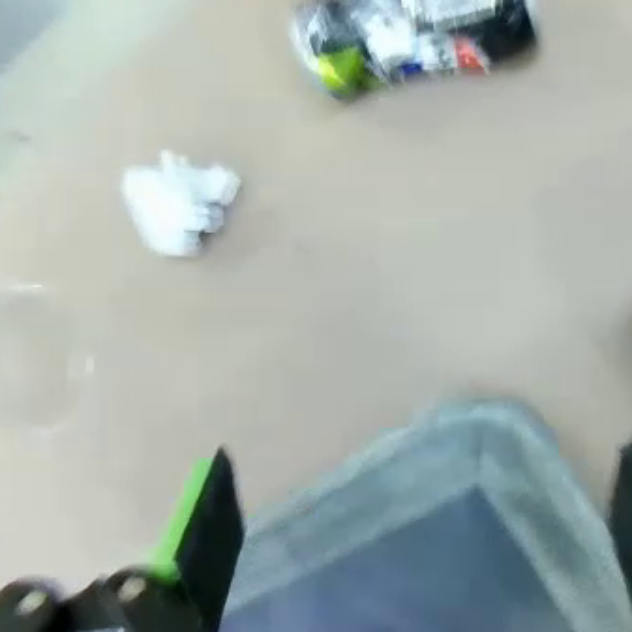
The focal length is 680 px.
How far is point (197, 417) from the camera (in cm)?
34.6
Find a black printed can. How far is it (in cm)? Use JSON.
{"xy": [415, 21], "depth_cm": 30.0}
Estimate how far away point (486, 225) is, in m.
0.320
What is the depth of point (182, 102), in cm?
37.0
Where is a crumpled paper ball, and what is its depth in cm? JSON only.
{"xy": [179, 201], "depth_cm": 33.4}
